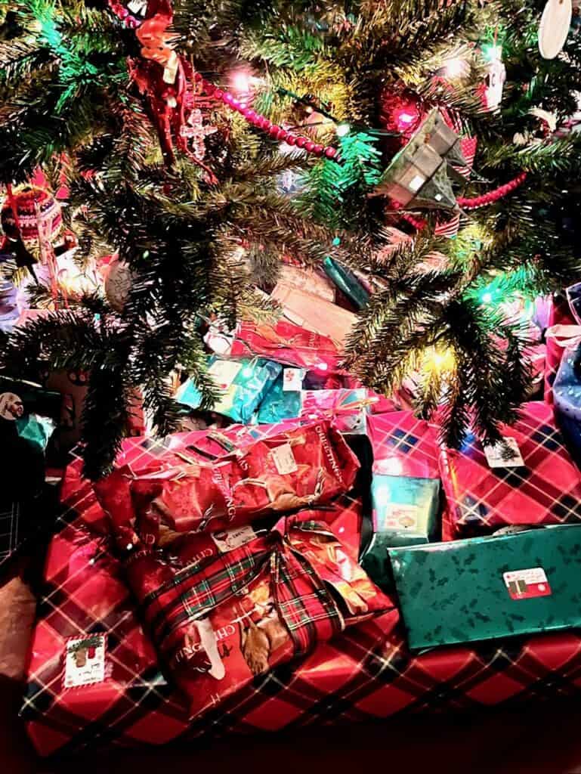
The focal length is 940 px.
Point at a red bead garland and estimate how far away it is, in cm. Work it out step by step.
Pixel: (266, 122)
Edges: (193, 75), (334, 158)
Apparent size = √((334 − 193)² + (158 − 75)²) = 164 px
Actual size ≈ 18.6 cm
Depth = focal length × actual size / apparent size = 940 × 18.6 / 164 = 106.6 cm
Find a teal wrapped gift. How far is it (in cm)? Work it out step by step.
Pixel: (399, 519)
Edges: (372, 577), (419, 478)
Apparent size = √((419 − 372)² + (577 − 478)²) = 110 px
Actual size ≈ 15.8 cm
Depth = focal length × actual size / apparent size = 940 × 15.8 / 110 = 135.0 cm
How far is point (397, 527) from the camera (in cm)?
133.6
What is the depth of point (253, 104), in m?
1.099
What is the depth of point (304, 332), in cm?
175.7
